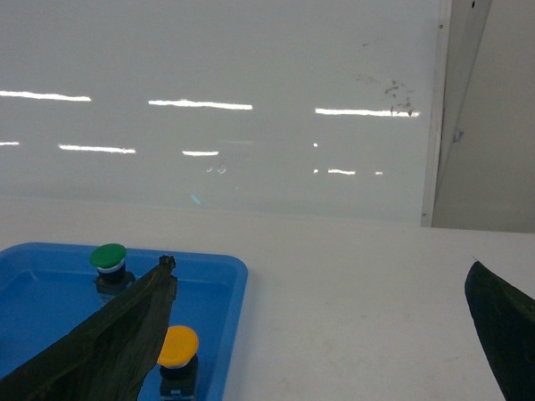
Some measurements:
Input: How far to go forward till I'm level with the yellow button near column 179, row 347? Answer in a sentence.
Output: The yellow button near column 179, row 347 is 118 mm ahead.
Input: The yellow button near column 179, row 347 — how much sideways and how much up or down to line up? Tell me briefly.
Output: About 103 mm left and 191 mm down.
